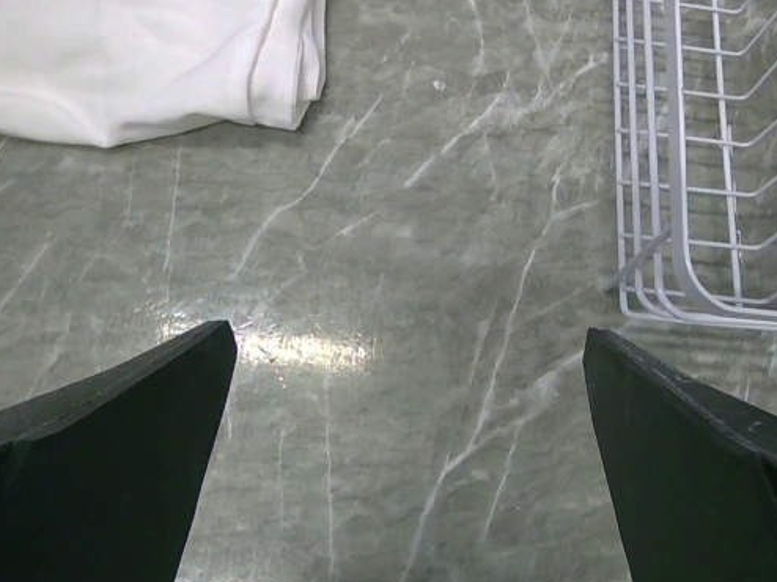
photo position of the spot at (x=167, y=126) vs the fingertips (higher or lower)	higher
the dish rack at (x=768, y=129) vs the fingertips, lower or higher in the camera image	higher
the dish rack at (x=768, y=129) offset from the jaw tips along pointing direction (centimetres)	22.0
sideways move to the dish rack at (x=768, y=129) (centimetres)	20.6 to the right
